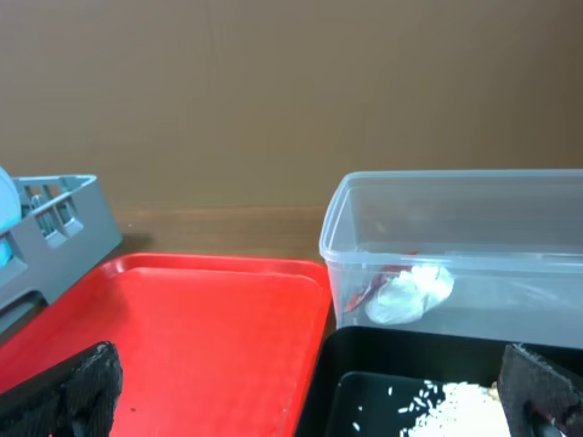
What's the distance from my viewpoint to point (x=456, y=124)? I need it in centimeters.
54.6
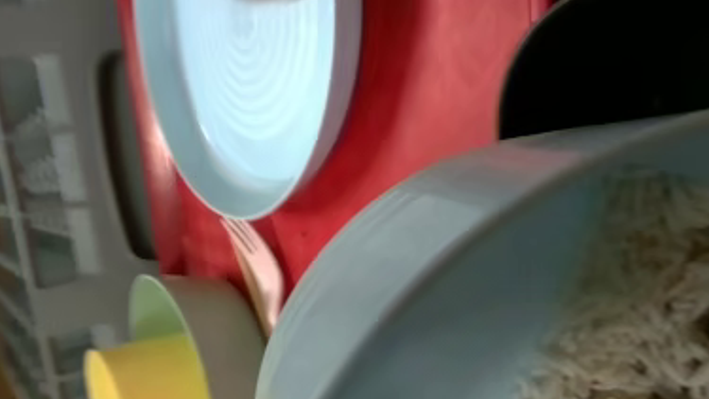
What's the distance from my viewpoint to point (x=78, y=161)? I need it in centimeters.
39.4
